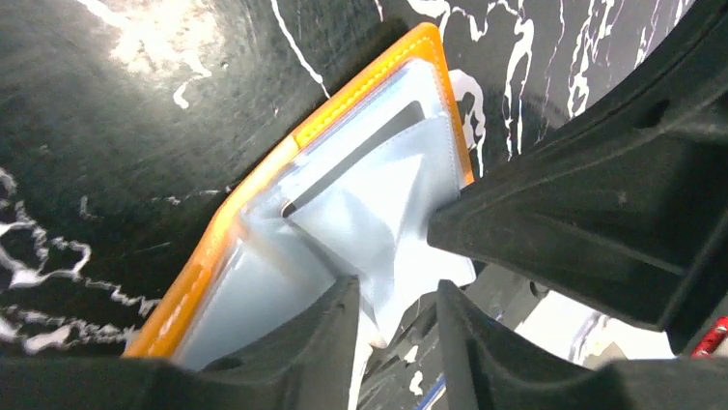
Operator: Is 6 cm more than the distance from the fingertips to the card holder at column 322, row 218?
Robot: Yes.
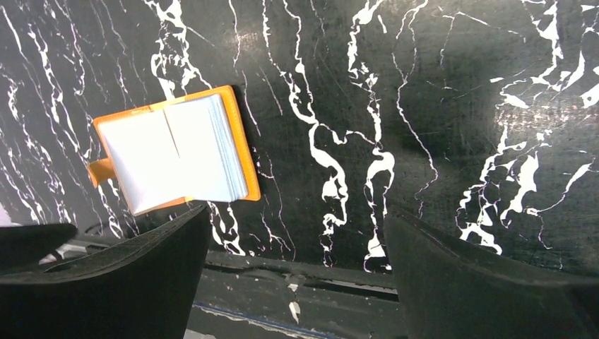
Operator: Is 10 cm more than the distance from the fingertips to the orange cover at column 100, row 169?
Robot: No.
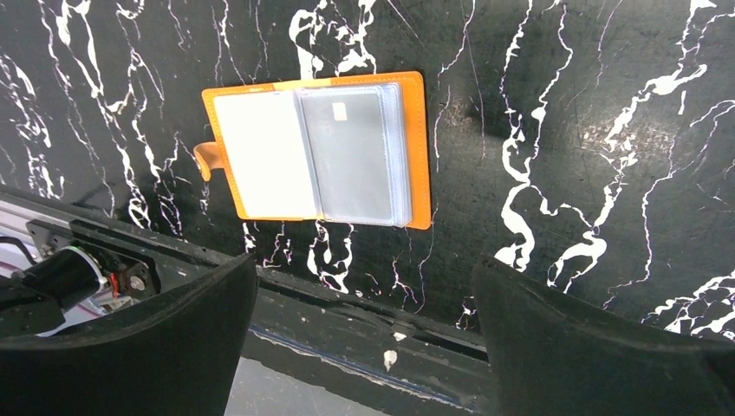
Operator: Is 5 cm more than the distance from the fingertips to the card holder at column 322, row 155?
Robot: No.
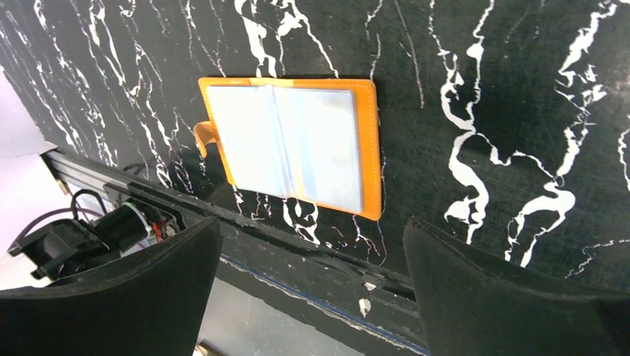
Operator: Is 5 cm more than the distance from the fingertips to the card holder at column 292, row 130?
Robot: No.
